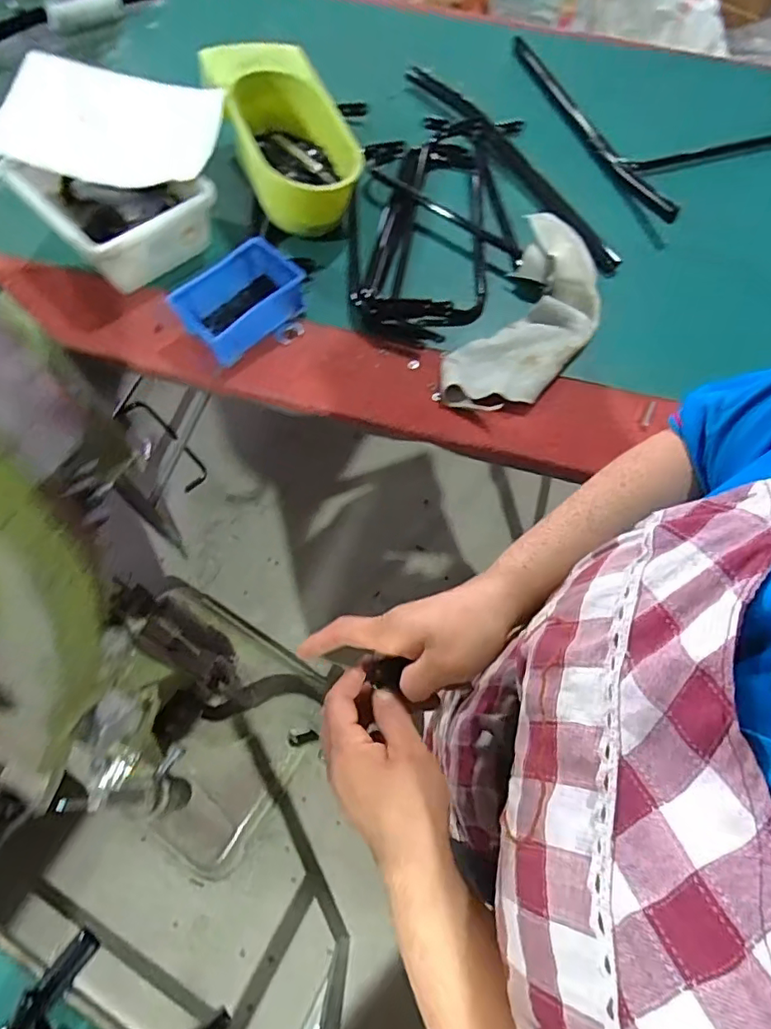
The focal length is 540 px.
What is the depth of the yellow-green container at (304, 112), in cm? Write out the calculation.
Endpoints: (241, 42), (329, 233)
True size ≈ 30.0 cm
Apparent size = sqrt((329 - 241)^2 + (233 - 42)^2) = 210 px
Depth = focal length * true size / apparent size = 540 * 30.0 / 210 = 77.1 cm
